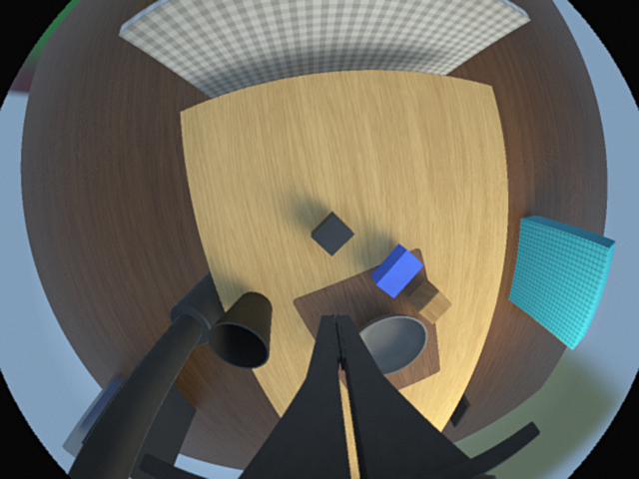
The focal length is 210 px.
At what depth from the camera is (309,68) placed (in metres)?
0.333

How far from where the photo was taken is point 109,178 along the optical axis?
92.0cm

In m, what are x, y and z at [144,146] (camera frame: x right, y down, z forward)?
(-1.048, -0.558, 0.892)

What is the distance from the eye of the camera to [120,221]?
1002mm

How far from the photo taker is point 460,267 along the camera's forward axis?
0.313 metres

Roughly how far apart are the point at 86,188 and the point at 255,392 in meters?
2.156

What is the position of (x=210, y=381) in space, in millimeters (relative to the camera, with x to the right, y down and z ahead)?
(-924, 1203, 1367)

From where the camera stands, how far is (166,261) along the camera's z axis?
1.082 m

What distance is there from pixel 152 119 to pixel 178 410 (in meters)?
2.445

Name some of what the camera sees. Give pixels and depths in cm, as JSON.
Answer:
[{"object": "cup", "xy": [241, 339], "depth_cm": 27.9}, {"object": "bowl", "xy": [394, 340], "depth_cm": 34.2}, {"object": "block", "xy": [331, 234], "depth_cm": 26.5}, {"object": "cube", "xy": [429, 301], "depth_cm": 27.5}]

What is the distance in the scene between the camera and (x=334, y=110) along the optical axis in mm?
249

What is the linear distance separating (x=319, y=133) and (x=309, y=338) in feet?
1.051

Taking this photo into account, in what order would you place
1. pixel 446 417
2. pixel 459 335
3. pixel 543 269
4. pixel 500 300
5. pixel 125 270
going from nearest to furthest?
pixel 459 335 → pixel 446 417 → pixel 543 269 → pixel 125 270 → pixel 500 300

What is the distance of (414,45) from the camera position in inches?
9.69

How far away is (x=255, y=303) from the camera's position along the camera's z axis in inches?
10.89

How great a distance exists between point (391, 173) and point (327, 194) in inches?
3.67

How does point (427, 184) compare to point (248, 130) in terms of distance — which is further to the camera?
point (427, 184)

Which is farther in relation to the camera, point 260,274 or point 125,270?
point 125,270
